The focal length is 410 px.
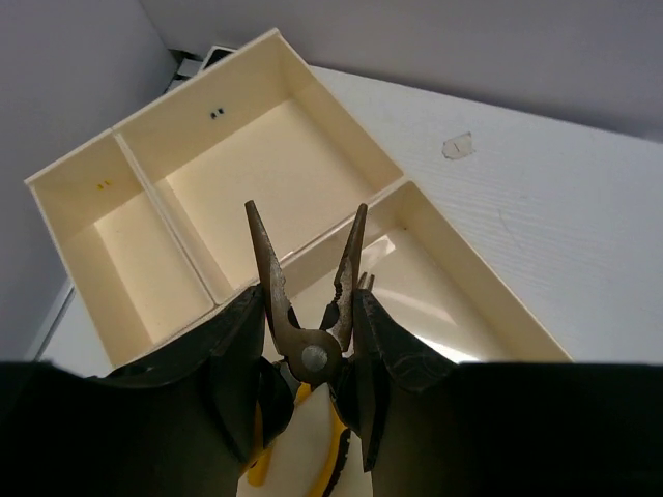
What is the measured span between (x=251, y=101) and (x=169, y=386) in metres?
0.337

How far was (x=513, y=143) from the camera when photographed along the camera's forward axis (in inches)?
13.66

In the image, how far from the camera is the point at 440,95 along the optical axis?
1.217 feet

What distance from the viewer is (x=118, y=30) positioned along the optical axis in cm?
38.0

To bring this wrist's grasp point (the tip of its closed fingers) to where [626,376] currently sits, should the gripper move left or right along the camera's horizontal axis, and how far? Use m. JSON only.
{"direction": "right", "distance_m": 0.030}

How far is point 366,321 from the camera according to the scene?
4.25 inches

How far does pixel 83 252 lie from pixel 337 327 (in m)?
0.257

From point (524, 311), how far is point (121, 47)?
418mm

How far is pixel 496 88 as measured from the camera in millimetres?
354

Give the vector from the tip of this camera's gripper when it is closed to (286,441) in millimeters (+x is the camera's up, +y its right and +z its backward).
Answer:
(-116, -21, -134)

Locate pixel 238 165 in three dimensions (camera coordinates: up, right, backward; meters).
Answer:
(0.078, -0.076, -0.364)

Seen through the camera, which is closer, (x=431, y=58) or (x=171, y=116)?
(x=171, y=116)

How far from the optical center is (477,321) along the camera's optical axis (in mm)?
295

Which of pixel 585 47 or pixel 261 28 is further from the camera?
pixel 261 28

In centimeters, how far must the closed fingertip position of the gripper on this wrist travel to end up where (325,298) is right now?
16.5

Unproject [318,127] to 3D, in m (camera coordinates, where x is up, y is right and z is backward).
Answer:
(0.112, -0.005, -0.365)

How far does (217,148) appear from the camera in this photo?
0.372 meters

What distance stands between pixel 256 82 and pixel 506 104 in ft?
0.731

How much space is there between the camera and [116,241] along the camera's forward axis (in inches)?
13.83

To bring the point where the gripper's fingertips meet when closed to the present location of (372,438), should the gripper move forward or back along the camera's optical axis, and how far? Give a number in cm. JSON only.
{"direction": "back", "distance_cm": 6.7}

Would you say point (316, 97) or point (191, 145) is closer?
point (316, 97)

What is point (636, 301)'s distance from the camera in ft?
0.964

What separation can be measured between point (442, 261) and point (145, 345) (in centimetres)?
23.0

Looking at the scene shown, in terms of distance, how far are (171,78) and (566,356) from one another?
1.531ft

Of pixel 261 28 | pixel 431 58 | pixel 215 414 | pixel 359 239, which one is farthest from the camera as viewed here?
pixel 261 28

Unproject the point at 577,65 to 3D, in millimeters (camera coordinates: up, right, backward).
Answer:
(143, 195, -308)

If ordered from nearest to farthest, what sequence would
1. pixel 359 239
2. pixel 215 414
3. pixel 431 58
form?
pixel 215 414
pixel 359 239
pixel 431 58
